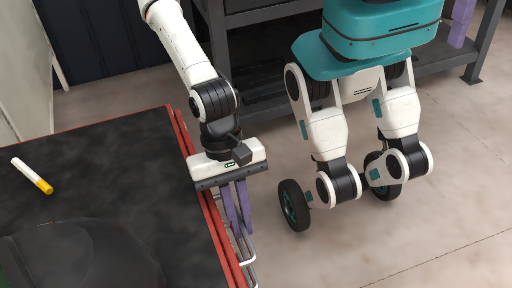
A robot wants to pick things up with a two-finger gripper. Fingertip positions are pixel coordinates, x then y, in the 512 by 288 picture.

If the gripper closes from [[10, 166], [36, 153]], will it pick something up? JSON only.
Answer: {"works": false, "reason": "off_balance"}

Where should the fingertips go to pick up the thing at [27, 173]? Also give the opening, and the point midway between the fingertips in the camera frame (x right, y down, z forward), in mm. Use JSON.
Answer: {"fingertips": [[22, 182], [41, 170]], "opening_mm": 39, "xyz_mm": [-423, 62, 804]}

